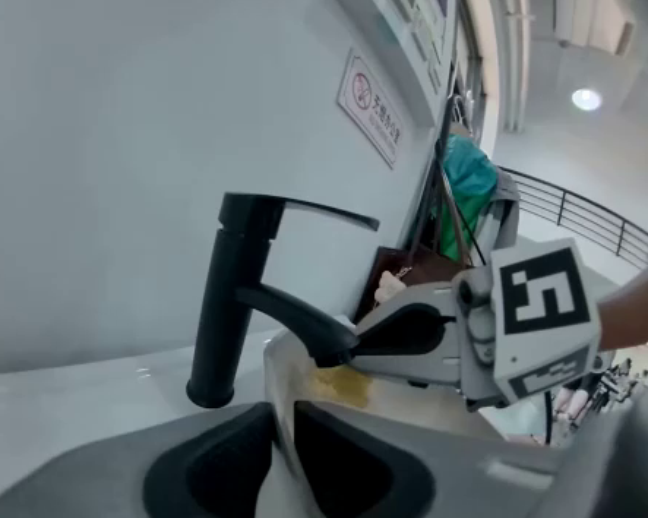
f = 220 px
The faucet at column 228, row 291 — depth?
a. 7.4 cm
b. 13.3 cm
b
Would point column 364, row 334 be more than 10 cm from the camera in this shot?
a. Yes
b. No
a
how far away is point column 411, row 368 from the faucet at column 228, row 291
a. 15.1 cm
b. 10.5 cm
a
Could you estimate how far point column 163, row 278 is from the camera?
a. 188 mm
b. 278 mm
a
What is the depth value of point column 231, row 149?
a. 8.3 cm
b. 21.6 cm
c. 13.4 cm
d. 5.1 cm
b
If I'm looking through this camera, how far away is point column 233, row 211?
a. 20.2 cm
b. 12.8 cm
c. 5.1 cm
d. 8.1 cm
b
